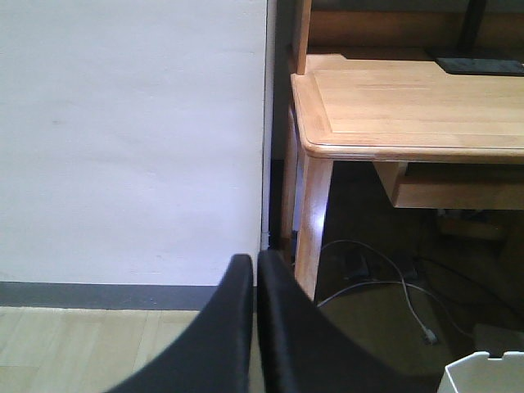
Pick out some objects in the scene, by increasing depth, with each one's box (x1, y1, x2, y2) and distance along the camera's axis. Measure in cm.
black monitor stand: [427, 0, 524, 76]; 91.0 cm
white power cable: [321, 239, 438, 345]; 119.9 cm

